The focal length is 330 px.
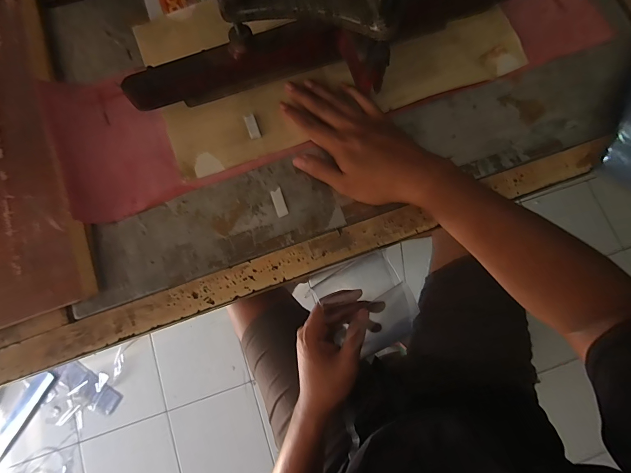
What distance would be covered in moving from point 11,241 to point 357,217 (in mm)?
370

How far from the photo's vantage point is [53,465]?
1.137 meters

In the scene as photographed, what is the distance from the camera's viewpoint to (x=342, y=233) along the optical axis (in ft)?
1.223

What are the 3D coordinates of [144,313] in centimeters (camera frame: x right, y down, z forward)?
(-18.2, 8.2, 35.1)

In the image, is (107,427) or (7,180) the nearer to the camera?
(7,180)

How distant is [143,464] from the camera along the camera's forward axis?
3.738ft

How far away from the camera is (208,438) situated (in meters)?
1.169

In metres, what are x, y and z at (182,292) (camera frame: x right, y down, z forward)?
(-0.143, 0.061, 0.356)

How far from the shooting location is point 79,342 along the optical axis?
13.38 inches

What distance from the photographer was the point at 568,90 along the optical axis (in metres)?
0.411

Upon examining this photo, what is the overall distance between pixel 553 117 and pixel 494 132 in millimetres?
75

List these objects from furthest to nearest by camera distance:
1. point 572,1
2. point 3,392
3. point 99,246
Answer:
point 3,392 → point 572,1 → point 99,246

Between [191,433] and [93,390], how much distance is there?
14.95 inches

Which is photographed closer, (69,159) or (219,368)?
(69,159)

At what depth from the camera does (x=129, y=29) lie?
42.4cm

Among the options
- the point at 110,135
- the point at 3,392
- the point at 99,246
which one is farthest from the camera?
the point at 3,392

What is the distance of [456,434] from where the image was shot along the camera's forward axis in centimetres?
36.3

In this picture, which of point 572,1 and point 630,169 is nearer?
point 630,169

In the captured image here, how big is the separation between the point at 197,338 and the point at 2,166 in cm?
95.6

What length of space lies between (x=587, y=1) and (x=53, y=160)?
692mm

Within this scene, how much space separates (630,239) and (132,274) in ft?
6.492

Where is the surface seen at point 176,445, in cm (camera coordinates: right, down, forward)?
(-48.7, 73.3, 115.6)

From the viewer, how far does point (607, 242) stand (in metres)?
1.357
